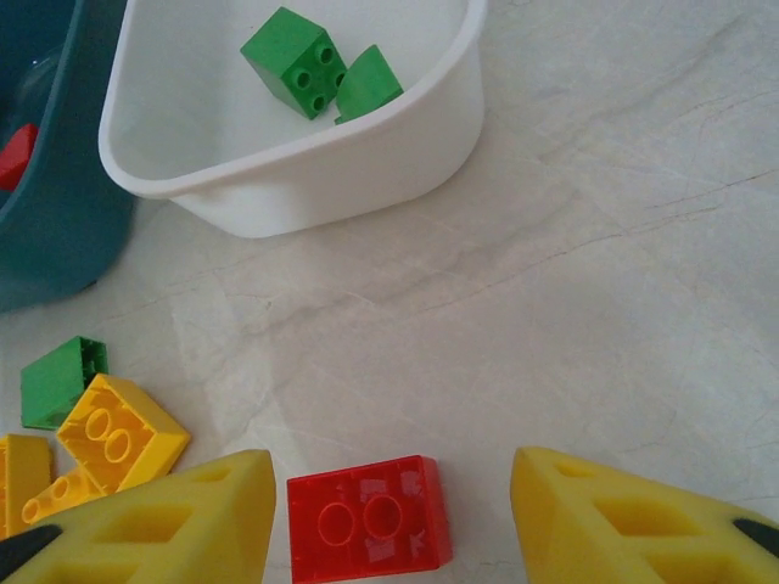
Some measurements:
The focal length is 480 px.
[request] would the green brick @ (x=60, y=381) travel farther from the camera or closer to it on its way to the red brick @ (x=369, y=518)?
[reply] closer
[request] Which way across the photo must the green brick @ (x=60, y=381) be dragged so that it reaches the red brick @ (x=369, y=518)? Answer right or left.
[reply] right
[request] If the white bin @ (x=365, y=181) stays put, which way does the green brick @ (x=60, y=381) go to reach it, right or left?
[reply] right
